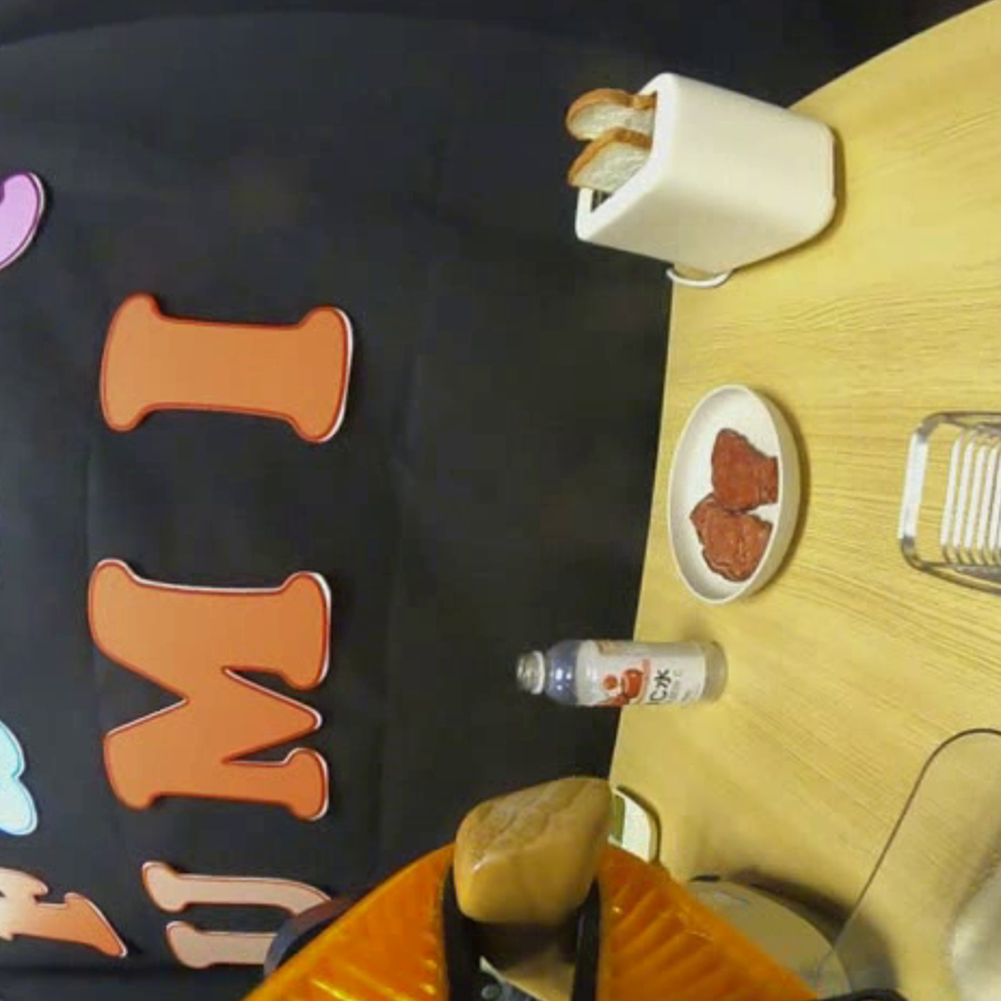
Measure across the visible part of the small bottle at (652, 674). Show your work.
Actual size ≈ 18.4 cm
Edges: (517, 674), (725, 674)
Size in the image = 725 − 517 = 208 px
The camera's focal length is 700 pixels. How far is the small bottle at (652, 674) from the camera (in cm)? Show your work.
Depth = focal length × actual size ÷ size in the image = 700 × 18.4 ÷ 208 = 61.9 cm
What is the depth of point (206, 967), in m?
0.83
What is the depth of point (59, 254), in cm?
63.5
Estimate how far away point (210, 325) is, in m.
0.69
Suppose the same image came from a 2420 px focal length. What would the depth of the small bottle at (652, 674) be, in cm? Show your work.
Depth = focal length × actual size ÷ size in the image = 2420 × 18.4 ÷ 208 = 214.1 cm
